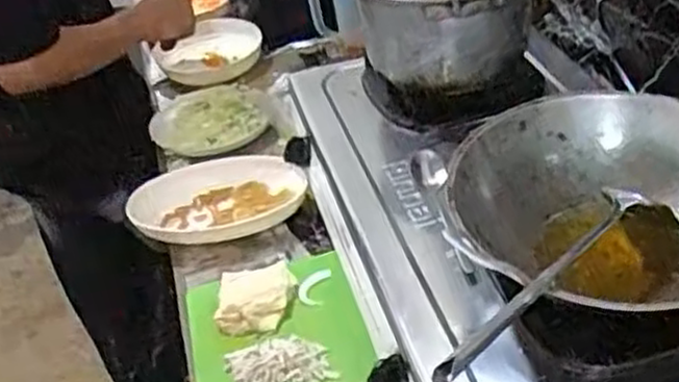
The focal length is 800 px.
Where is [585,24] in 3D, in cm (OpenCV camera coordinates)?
(34.3, -23.3, 109.4)

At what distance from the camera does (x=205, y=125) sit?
4.264 feet

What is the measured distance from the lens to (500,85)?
1033mm

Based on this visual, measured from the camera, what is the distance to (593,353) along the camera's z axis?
0.657 m

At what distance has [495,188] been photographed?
0.752 metres

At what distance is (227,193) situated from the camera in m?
1.160

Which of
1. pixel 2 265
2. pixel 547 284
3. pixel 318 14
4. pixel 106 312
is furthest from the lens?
pixel 2 265

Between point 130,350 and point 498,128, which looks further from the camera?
point 130,350

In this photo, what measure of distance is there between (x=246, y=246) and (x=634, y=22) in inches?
22.84

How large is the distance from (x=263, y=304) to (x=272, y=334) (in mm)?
43

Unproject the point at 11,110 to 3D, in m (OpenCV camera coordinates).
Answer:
(-0.541, -0.132, 1.391)

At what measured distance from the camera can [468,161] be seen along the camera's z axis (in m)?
0.747

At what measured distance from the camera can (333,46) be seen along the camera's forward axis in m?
1.475

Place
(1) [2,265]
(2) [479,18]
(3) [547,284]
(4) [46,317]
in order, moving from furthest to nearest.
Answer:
(1) [2,265] → (4) [46,317] → (2) [479,18] → (3) [547,284]

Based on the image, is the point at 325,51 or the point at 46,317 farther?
the point at 46,317

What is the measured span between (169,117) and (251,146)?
153mm

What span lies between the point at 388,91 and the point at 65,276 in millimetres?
903

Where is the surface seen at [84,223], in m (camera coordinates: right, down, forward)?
(-0.469, 0.061, 1.530)

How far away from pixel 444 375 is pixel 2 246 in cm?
237.8

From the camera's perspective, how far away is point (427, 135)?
979 mm

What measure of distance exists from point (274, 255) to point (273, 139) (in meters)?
0.301

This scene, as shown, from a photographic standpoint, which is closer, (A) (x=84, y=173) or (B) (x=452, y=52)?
(B) (x=452, y=52)

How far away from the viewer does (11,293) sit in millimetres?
2461
